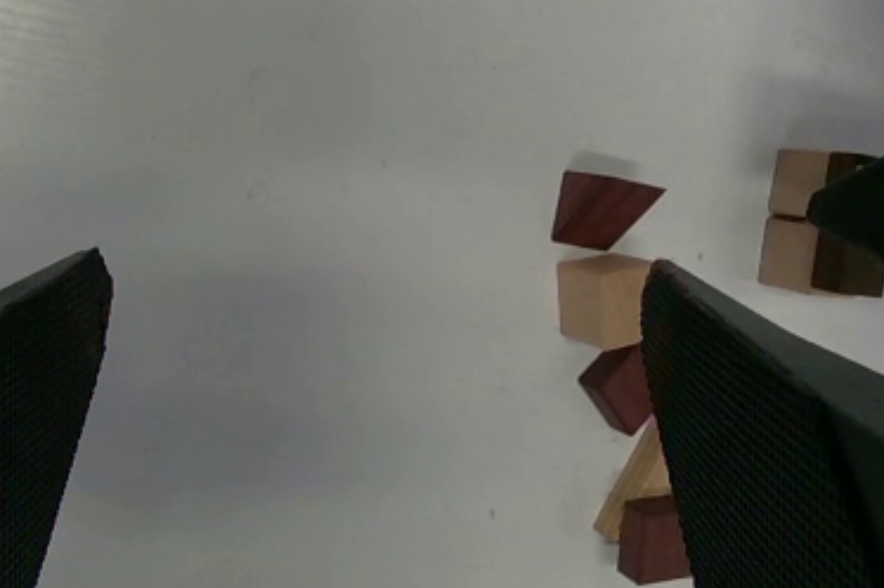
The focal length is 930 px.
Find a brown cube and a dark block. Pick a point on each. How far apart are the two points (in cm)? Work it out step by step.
Brown cube: pixel (653, 553), depth ≈ 36.7 cm
Dark block: pixel (601, 211), depth ≈ 36.0 cm
Difference in the image plane ≈ 13.9 cm
Depth difference = 36.7 − 36.0 = 0.7 cm
Distance = √(difference in the image plane² + depth difference²) = √(13.9² + 0.7²) = 13.9 cm
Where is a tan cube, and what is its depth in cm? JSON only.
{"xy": [601, 289], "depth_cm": 34.9}
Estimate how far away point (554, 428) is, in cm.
37.6
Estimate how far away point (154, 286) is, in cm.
30.2
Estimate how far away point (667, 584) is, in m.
0.409
